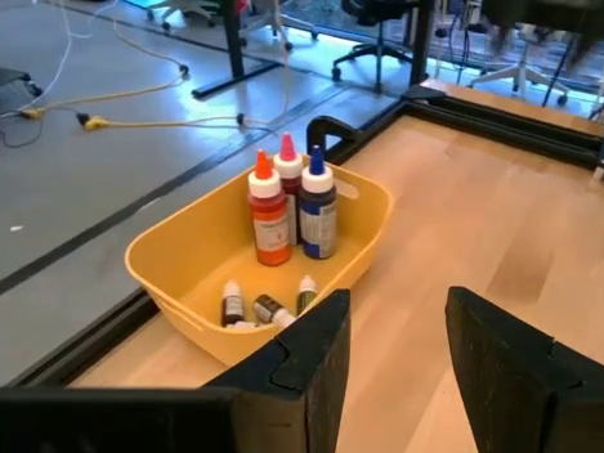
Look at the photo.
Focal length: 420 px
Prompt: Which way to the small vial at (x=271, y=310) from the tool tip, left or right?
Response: left

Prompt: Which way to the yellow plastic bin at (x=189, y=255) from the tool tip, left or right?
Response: left

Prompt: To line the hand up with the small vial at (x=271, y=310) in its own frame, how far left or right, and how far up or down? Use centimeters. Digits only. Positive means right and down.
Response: (-9.1, 12.8)

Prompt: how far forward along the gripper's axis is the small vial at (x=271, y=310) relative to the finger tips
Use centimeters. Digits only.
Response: 21.7

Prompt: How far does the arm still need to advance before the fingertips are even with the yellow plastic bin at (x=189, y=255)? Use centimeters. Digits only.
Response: 24.9

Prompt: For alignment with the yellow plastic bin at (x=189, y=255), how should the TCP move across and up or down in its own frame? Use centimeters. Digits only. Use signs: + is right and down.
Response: (-16.8, 9.0)

